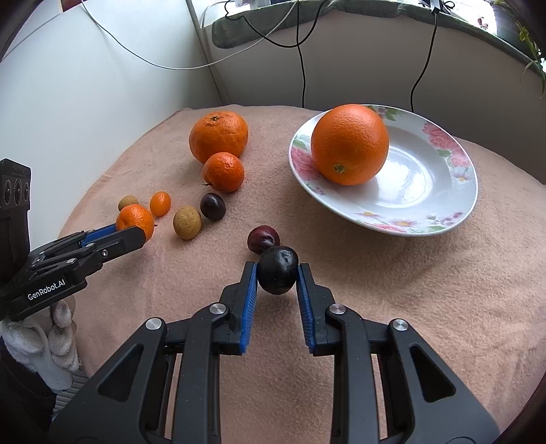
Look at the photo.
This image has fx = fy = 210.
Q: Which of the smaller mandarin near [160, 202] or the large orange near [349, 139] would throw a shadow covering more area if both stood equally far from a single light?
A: the large orange
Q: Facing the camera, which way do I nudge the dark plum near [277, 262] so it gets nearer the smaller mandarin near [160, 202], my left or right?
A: right
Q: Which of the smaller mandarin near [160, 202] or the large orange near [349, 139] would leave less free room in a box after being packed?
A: the large orange
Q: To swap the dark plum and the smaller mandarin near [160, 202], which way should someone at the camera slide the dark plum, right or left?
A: left
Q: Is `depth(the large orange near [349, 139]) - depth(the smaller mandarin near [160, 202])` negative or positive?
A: negative
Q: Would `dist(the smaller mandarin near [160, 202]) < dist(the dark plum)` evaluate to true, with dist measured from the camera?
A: no
